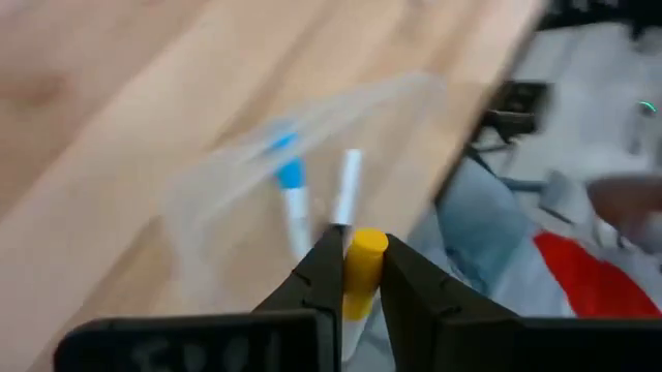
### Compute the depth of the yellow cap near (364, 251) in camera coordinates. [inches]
3.7 in

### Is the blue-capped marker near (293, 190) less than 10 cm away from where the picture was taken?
no

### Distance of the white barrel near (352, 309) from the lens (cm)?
10.4 cm

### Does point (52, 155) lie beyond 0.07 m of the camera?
yes

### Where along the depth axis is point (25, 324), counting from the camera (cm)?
14.0 cm

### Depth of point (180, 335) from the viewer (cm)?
3.6 cm

